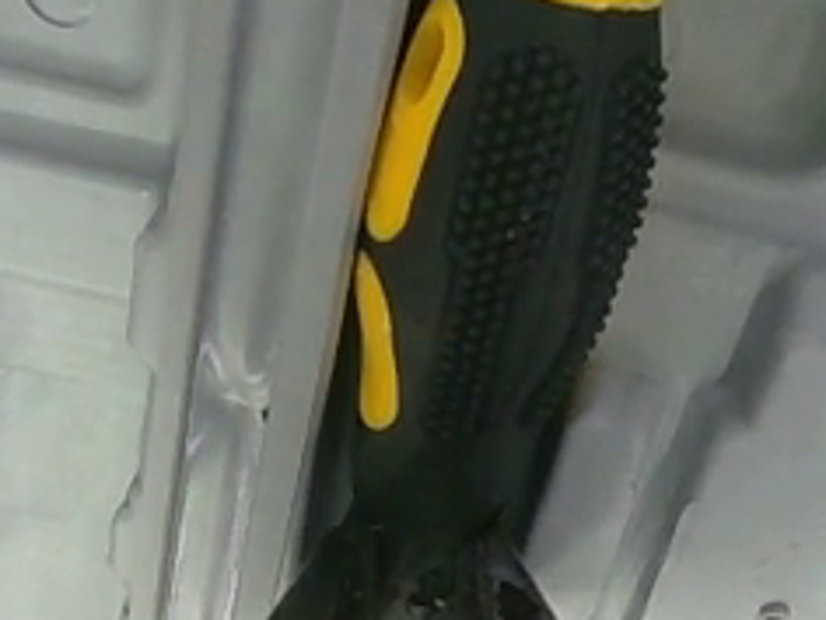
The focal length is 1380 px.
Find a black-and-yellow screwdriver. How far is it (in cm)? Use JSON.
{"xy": [530, 78], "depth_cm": 10.9}
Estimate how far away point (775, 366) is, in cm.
12.7
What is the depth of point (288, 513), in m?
0.13
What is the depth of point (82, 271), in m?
0.14
